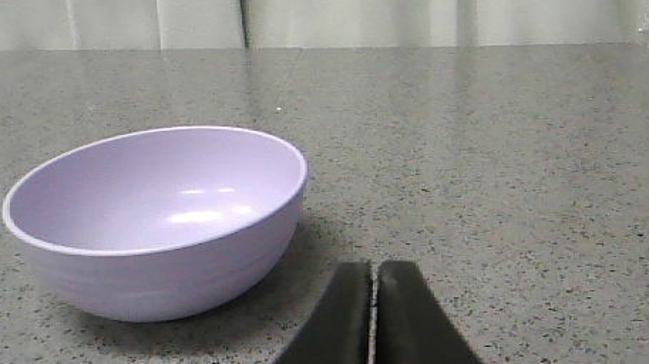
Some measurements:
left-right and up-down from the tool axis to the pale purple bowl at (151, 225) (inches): left: 4.5, down: 4.1
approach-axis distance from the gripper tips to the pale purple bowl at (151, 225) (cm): 23.0
